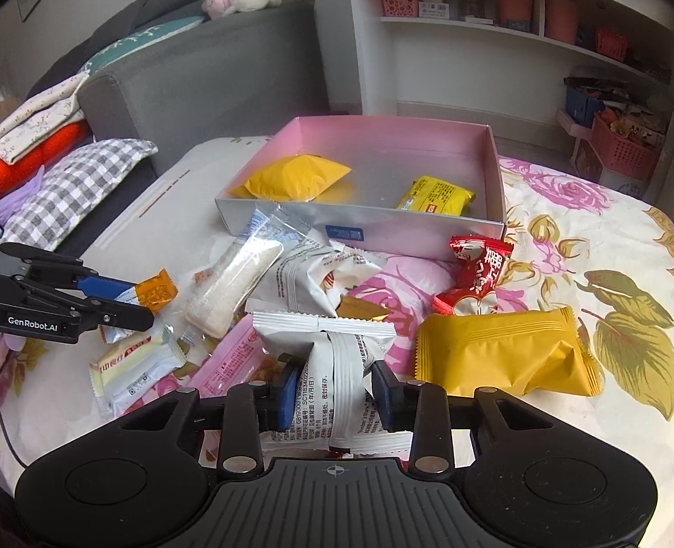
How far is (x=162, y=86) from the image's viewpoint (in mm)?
483

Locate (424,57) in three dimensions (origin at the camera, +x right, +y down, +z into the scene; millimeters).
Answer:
(310, -776, 955)

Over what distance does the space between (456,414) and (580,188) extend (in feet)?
1.25

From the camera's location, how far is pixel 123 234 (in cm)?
36.0

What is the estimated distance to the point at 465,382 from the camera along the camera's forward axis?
15.6 cm

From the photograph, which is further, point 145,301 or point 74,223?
point 74,223

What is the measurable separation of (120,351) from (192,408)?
18.0cm

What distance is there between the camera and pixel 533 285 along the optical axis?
230 mm

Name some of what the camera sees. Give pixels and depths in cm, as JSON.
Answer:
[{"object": "white crimped pouch", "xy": [332, 360], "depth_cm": 12.0}]

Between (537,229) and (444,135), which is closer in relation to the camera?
(537,229)

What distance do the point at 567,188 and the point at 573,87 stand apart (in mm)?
848

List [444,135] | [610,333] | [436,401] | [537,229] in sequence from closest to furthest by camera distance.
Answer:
1. [436,401]
2. [610,333]
3. [537,229]
4. [444,135]

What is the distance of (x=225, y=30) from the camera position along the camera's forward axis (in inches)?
22.18

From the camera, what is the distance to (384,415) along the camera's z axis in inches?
3.78

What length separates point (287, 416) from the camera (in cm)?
9.5

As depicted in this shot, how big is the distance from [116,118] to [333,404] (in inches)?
25.08

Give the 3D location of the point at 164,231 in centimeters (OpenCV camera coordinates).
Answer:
(-20.0, -5.1, 34.4)

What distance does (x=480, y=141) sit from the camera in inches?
13.54
